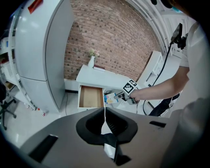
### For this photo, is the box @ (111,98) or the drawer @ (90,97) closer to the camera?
The box.

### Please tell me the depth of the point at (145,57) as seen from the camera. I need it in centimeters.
135.1 cm.

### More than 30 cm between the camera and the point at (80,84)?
Yes.

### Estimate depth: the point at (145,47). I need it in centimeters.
113.0 cm.

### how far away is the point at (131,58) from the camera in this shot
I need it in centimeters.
121.5 cm.

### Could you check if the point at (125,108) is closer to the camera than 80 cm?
No.

